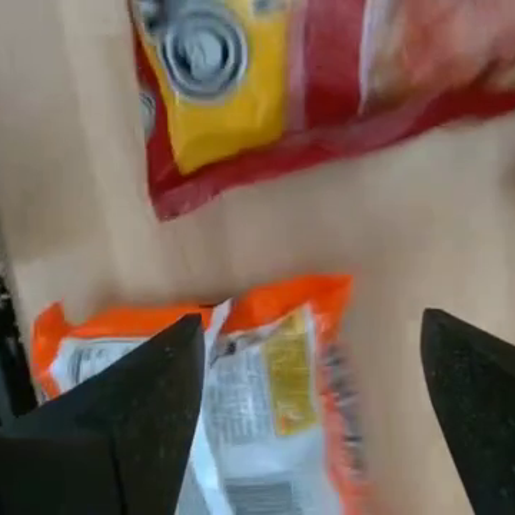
Query: Where is the orange-and-white packet @ x=241, y=379 vertically relative to where my hand is pointing, in the wrist camera image? No need to be exact. Write numbers in words.
Result: down four centimetres
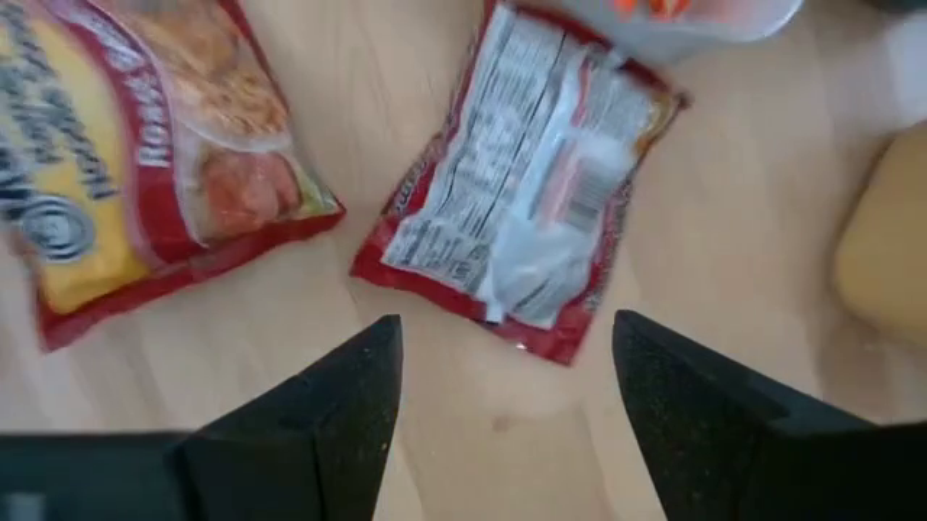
Query: Where is the beef packet @ x=138, y=161 vertically relative to where my hand is pointing, in the wrist camera image? No need to be exact. Write numbers in words.
Result: up three centimetres
